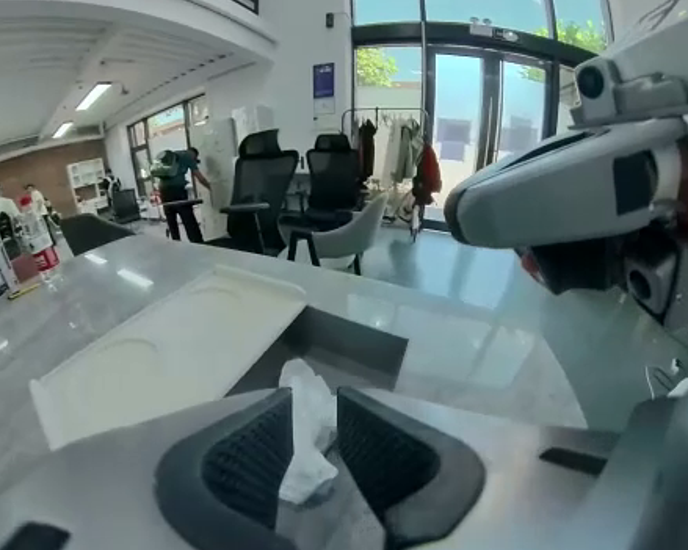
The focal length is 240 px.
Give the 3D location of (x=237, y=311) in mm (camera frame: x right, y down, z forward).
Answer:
(-105, 36, 217)

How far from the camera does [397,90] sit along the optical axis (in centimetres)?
261.2

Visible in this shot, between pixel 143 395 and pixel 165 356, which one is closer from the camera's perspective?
pixel 143 395

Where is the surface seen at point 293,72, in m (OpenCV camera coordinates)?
(-0.593, -2.712, 2.538)

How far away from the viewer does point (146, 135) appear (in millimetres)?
3532

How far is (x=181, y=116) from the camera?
3.261m

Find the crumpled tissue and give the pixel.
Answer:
[307,428]

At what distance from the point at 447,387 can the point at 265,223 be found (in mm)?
1221

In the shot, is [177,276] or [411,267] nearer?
[177,276]

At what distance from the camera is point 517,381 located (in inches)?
9.53

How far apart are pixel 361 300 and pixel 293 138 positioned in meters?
3.284

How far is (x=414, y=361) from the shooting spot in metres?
0.271

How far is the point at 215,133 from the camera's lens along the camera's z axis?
2743 mm

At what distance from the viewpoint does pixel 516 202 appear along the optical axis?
74 millimetres

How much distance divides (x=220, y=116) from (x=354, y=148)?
2.323 meters

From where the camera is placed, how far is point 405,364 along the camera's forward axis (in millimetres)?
266

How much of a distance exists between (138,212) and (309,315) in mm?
5017

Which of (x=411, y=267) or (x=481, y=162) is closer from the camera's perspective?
(x=411, y=267)
